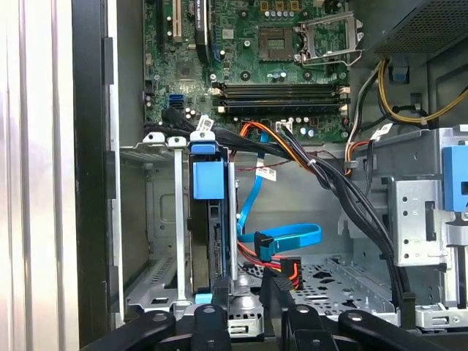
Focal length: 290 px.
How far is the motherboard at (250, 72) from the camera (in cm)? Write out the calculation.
True size ≈ 24.3 cm
Edges: (145, 72), (347, 72)
Apparent size = 347 - 145 = 202 px
Distance = focal length · true size / apparent size = 290 · 24.3 / 202 = 34.9 cm
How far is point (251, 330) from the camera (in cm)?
19.3
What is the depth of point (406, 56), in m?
0.333
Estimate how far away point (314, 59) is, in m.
0.345
